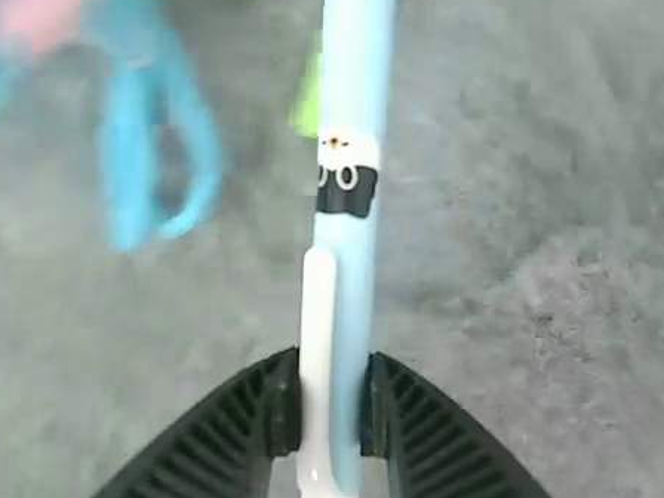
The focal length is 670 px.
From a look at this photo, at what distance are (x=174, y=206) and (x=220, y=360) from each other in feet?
0.175

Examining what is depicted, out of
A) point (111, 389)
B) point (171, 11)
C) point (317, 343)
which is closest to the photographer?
point (317, 343)

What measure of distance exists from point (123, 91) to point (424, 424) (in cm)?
14.4

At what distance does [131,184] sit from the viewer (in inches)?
8.19

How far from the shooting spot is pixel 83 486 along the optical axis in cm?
23.8

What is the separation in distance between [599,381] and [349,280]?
141 millimetres

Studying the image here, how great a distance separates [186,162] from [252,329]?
58 mm

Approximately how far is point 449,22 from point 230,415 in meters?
0.140

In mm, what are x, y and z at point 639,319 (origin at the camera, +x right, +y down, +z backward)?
(103, 24, -218)

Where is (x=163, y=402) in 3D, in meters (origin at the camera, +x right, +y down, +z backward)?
(-0.057, 0.052, -0.230)

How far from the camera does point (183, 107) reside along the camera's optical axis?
0.207 metres

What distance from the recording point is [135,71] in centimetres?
20.3

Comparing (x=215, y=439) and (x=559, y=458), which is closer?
(x=215, y=439)

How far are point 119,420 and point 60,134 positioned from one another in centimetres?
9.6

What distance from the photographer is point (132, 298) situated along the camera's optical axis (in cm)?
22.2

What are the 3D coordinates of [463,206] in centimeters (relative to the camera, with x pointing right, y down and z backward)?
(4.2, -1.4, -21.2)

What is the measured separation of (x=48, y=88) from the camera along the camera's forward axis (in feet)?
0.685

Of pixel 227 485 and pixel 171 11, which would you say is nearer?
pixel 227 485

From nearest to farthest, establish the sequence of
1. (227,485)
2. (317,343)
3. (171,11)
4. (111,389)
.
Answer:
1. (227,485)
2. (317,343)
3. (171,11)
4. (111,389)

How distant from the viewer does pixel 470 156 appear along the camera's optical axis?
20.9 cm

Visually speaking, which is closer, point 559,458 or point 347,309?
point 347,309

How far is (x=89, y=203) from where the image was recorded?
216 millimetres

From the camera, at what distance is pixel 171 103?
20.8 cm
